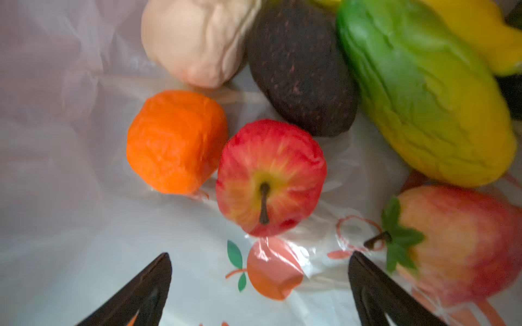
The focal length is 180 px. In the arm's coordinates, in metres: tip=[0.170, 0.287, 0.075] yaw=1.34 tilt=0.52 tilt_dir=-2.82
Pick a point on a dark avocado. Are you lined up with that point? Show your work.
Dark avocado: at (299, 64)
Spot straight below the gripper: (277, 220)
Gap right in the image: about 0.020 m
Gap up in the image: about 0.097 m
Image right, in the arm's axes = (cos(yaw), sin(yaw)) = (cos(1.34), sin(1.34)) = (0.229, 0.973)
Image up, in the arm's axes = (-sin(yaw), cos(yaw)) = (-0.973, 0.229)
Move = gap right * image right + gap up * image up = 0.020 * (0.229, 0.973) + 0.097 * (-0.973, 0.229) = (-0.090, 0.042) m
New position = tip + move = (0.170, 0.287) + (-0.090, 0.042) = (0.080, 0.329) m
Distance to move = sqrt((-0.090)^2 + 0.042^2) = 0.099 m
Lined up (within 0.02 m)? 0.099 >= 0.02, so no
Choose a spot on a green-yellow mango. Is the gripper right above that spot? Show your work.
Green-yellow mango: at (423, 107)
Spot straight below the gripper: (277, 220)
Gap right in the image: about 0.079 m
Gap up in the image: about 0.073 m
Image right, in the arm's axes = (cos(yaw), sin(yaw)) = (cos(1.34), sin(1.34)) = (0.229, 0.973)
Image up, in the arm's axes = (-sin(yaw), cos(yaw)) = (-0.973, 0.229)
Move = gap right * image right + gap up * image up = 0.079 * (0.229, 0.973) + 0.073 * (-0.973, 0.229) = (-0.053, 0.094) m
New position = tip + move = (0.170, 0.287) + (-0.053, 0.094) = (0.117, 0.381) m
Distance to move = sqrt((-0.053)^2 + 0.094^2) = 0.108 m
Lined up (within 0.02 m)? 0.108 >= 0.02, so no
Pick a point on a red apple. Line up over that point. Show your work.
Red apple: at (270, 178)
Spot straight below the gripper: (277, 220)
Gap right in the image: about 0.008 m, after correcting for the viewing angle (in raw pixels, the point is left of the landing spot)
Gap up in the image: about 0.042 m
Image right, in the arm's axes = (cos(yaw), sin(yaw)) = (cos(1.34), sin(1.34)) = (0.229, 0.973)
Image up, in the arm's axes = (-sin(yaw), cos(yaw)) = (-0.973, 0.229)
Move = gap right * image right + gap up * image up = 0.008 * (0.229, 0.973) + 0.042 * (-0.973, 0.229) = (-0.039, 0.017) m
New position = tip + move = (0.170, 0.287) + (-0.039, 0.017) = (0.131, 0.304) m
Distance to move = sqrt((-0.039)^2 + 0.017^2) = 0.043 m
Lined up to begin with (within 0.02 m)? 0.043 >= 0.02, so no
